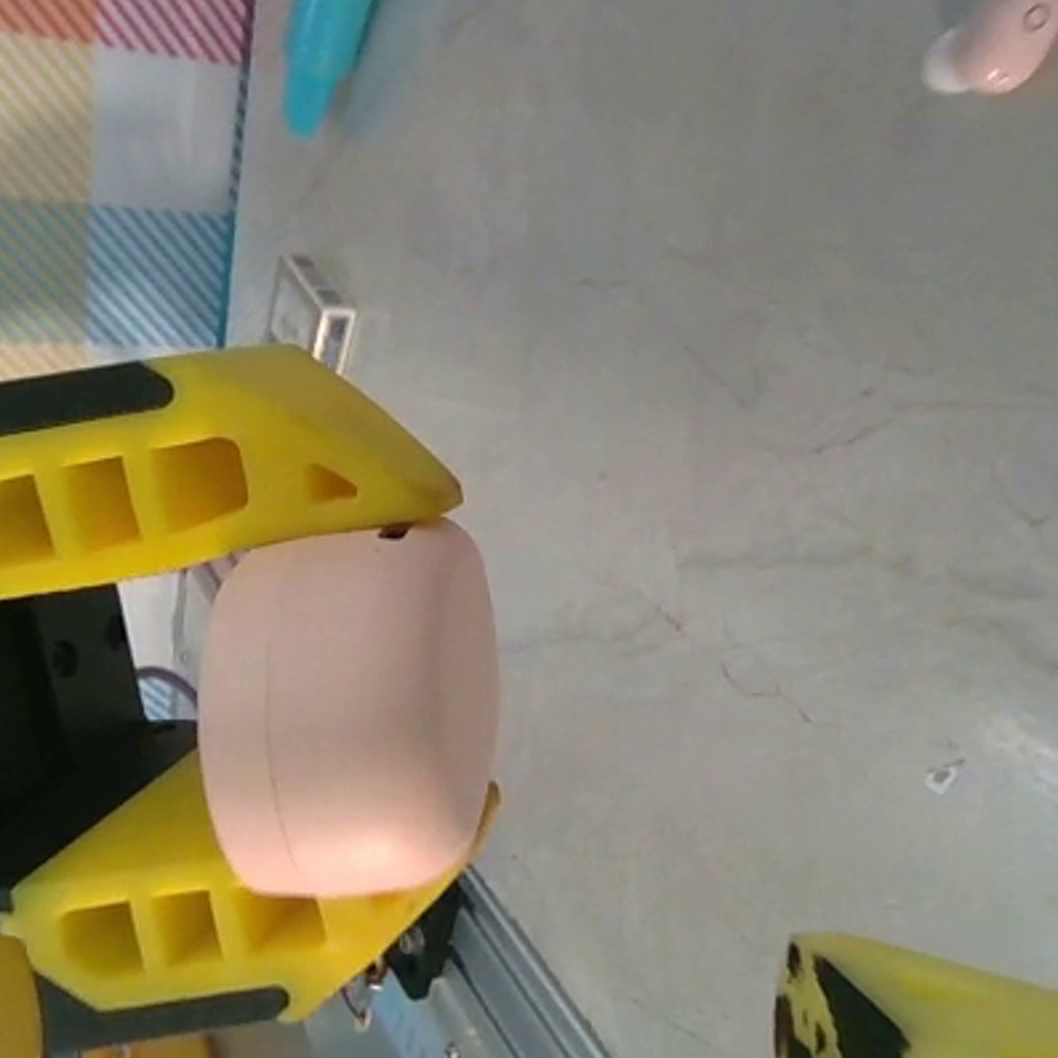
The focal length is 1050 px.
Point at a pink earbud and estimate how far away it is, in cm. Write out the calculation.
Location: (1000, 43)
Endpoints: (973, 11), (1032, 70)
Size in pixels = √((1032 - 973)² + (70 - 11)²) = 83 px
Physical size ≈ 1.6 cm
Distance = focal length × physical size / size in pixels = 1050 × 1.6 / 83 = 20.2 cm
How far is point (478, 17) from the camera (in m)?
0.374
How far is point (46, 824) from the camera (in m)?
0.155
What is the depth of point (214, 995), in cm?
13.8
